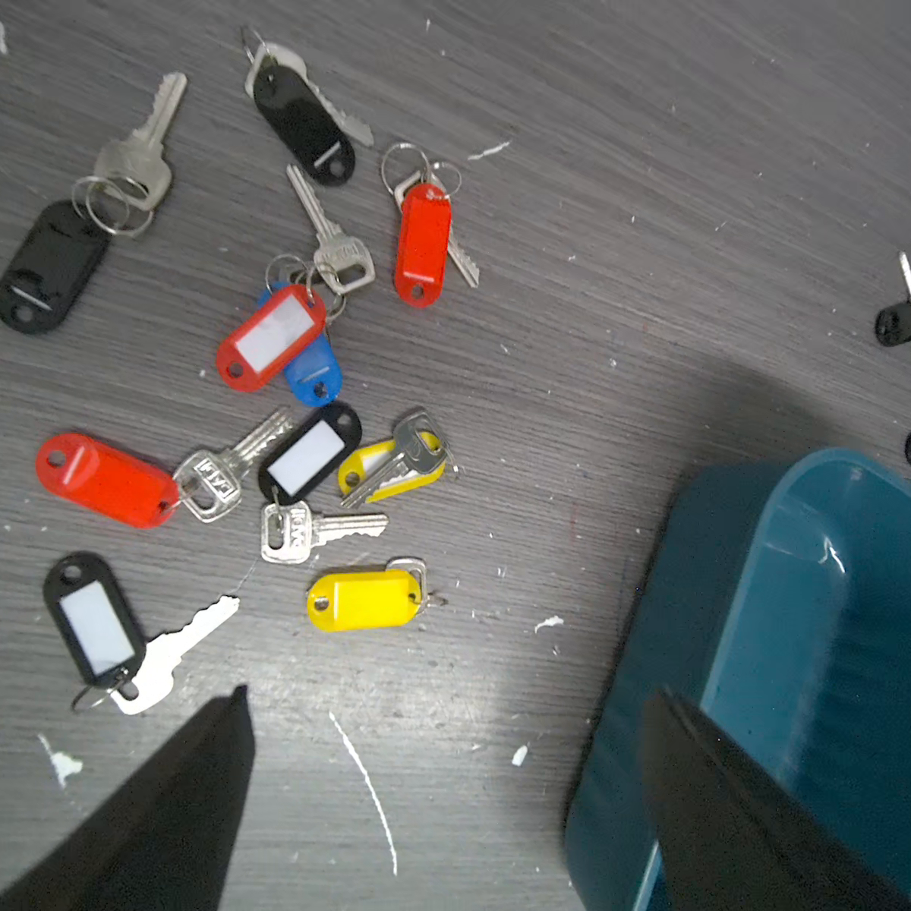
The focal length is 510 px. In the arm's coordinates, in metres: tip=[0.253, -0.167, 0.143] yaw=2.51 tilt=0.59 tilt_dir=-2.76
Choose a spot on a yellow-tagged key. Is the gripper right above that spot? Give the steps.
Yellow-tagged key: pixel (350, 599)
Where the gripper would land: (333, 575)
Gap right in the picture: about 0.007 m
Gap up in the picture: about -0.010 m
Picture right, in the arm's axes = (cos(yaw), sin(yaw)) = (cos(2.51), sin(2.51)) = (-0.807, 0.590)
Picture up, in the arm's axes = (-sin(yaw), cos(yaw)) = (-0.590, -0.807)
Move = gap right * picture right + gap up * picture up = 0.007 * (-0.807, 0.590) + (-0.010) * (-0.590, -0.807) = (0.000, 0.012) m
Target = tip + move = (0.253, -0.167) + (0.000, 0.012) = (0.253, -0.155) m
Length of the move = sqrt(0.000^2 + 0.012^2) = 0.012 m
Lined up (within 0.02 m)? 0.012 < 0.02, so yes
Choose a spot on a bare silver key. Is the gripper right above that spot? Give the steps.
Bare silver key: pixel (208, 476)
Where the gripper would land: (333, 575)
Gap right in the picture: about -0.049 m
Gap up in the picture: about 0.040 m
Picture right, in the arm's axes = (cos(yaw), sin(yaw)) = (cos(2.51), sin(2.51)) = (-0.807, 0.590)
Picture up, in the arm's axes = (-sin(yaw), cos(yaw)) = (-0.590, -0.807)
Move = gap right * picture right + gap up * picture up = -0.049 * (-0.807, 0.590) + 0.040 * (-0.590, -0.807) = (0.016, -0.061) m
Target = tip + move = (0.253, -0.167) + (0.016, -0.061) = (0.269, -0.228) m
Length of the move = sqrt(0.016^2 + (-0.061)^2) = 0.063 m
Lined up (within 0.02 m)? 0.063 >= 0.02, so no
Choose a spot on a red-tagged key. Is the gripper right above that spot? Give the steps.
Red-tagged key: pixel (97, 476)
Where the gripper would land: (333, 575)
Gap right in the picture: about -0.085 m
Gap up in the picture: about 0.040 m
Picture right, in the arm's axes = (cos(yaw), sin(yaw)) = (cos(2.51), sin(2.51)) = (-0.807, 0.590)
Picture up, in the arm's axes = (-sin(yaw), cos(yaw)) = (-0.590, -0.807)
Move = gap right * picture right + gap up * picture up = -0.085 * (-0.807, 0.590) + 0.040 * (-0.590, -0.807) = (0.045, -0.082) m
Target = tip + move = (0.253, -0.167) + (0.045, -0.082) = (0.298, -0.249) m
Length of the move = sqrt(0.045^2 + (-0.082)^2) = 0.094 m
Lined up (within 0.02 m)? 0.094 >= 0.02, so no
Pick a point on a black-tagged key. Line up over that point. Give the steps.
Black-tagged key: pixel (61, 251)
Where the gripper would land: (333, 575)
Gap right in the picture: about -0.097 m
Gap up in the picture: about 0.116 m
Picture right, in the arm's axes = (cos(yaw), sin(yaw)) = (cos(2.51), sin(2.51)) = (-0.807, 0.590)
Picture up, in the arm's axes = (-sin(yaw), cos(yaw)) = (-0.590, -0.807)
Move = gap right * picture right + gap up * picture up = -0.097 * (-0.807, 0.590) + 0.116 * (-0.590, -0.807) = (0.010, -0.151) m
Target = tip + move = (0.253, -0.167) + (0.010, -0.151) = (0.263, -0.318) m
Length of the move = sqrt(0.010^2 + (-0.151)^2) = 0.151 m
Lined up already (within 0.02 m)? 0.151 >= 0.02, so no
